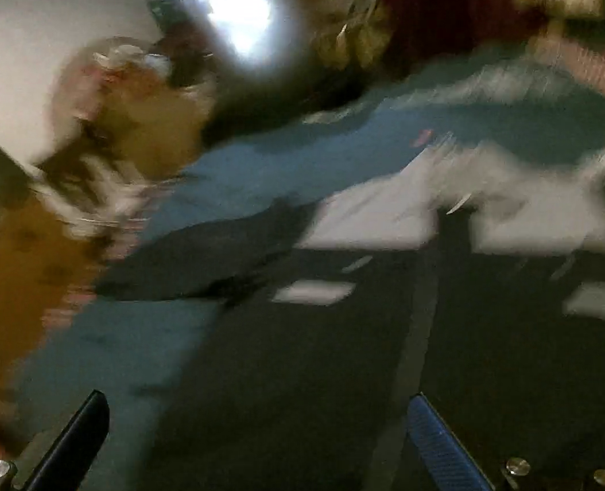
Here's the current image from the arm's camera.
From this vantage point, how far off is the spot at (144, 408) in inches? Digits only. 12.8
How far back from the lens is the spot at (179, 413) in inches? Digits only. 12.0
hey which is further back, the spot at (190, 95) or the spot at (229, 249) spot at (190, 95)
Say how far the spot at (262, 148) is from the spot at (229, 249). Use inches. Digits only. 18.2
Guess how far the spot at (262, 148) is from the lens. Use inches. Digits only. 36.0
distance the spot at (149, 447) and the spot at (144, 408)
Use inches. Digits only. 2.2
